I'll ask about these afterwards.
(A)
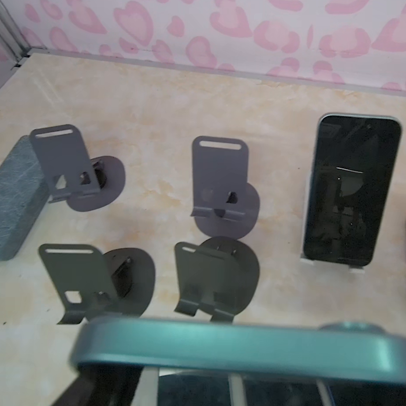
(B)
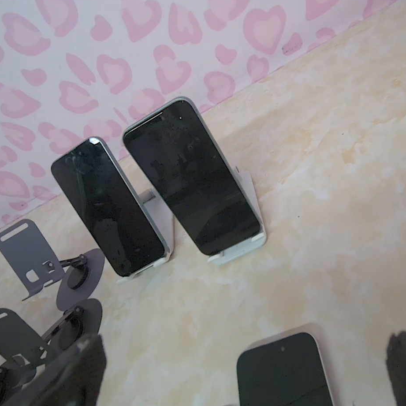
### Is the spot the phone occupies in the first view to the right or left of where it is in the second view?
Right

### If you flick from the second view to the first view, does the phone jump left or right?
Right

